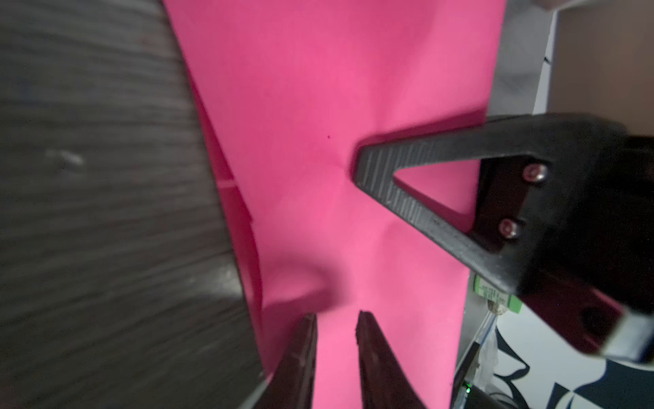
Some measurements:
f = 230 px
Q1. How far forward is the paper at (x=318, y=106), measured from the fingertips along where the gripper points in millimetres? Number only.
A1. 12

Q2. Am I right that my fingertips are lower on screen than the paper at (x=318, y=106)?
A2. yes

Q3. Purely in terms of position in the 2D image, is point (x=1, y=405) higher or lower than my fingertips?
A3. lower

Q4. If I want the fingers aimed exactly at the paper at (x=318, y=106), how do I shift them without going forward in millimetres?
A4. left: 4, up: 80

